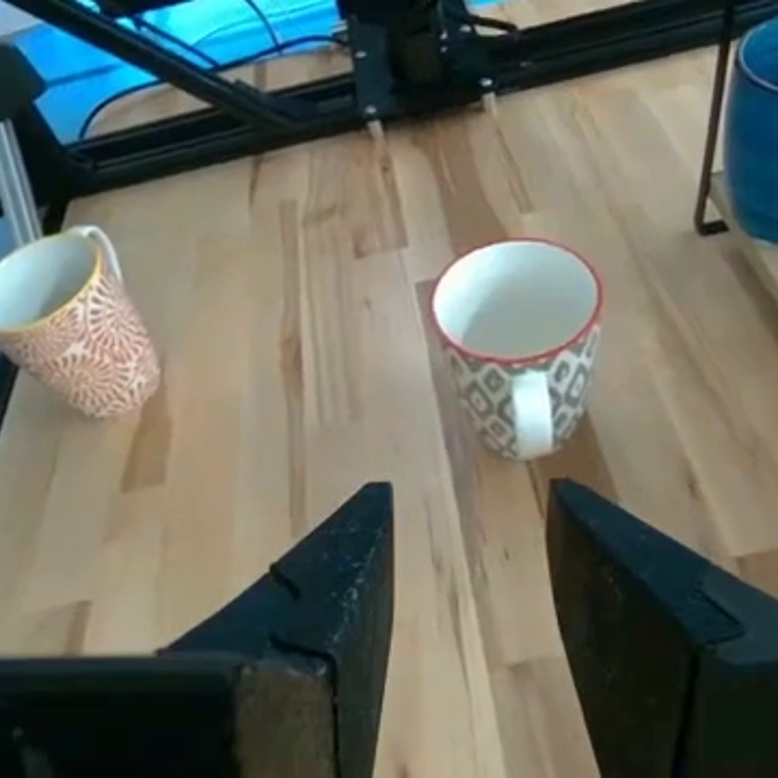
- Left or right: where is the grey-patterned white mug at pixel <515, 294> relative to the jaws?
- right
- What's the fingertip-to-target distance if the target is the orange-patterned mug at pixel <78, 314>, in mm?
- 376 mm
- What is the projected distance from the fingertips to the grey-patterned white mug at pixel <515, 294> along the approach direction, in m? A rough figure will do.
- 0.28 m
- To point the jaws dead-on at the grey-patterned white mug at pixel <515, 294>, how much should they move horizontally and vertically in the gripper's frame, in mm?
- 48 mm to the right, 30 mm down
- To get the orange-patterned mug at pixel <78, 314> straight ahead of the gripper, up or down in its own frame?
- down
